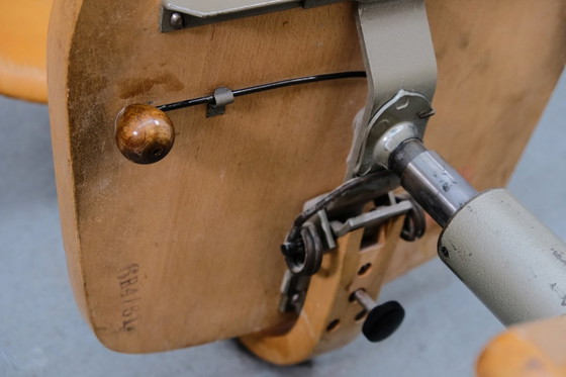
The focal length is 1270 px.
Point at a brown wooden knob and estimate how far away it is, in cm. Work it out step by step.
Location: (144, 133)
Edge pixels: (122, 109), (164, 156)
Apparent span = sqrt((164 - 122)**2 + (156 - 109)**2) = 63 px
True span ~ 3.7 cm
Distance = focal length * true span / apparent span = 1270 * 3.7 / 63 = 74.6 cm
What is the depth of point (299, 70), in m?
0.844
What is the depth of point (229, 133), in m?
0.846
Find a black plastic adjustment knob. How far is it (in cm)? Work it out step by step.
Location: (383, 320)
Edge pixels: (366, 337), (400, 305)
Apparent span = sqrt((400 - 366)**2 + (337 - 305)**2) = 47 px
True span ~ 3.4 cm
Distance = focal length * true span / apparent span = 1270 * 3.4 / 47 = 91.9 cm
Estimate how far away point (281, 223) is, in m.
0.936
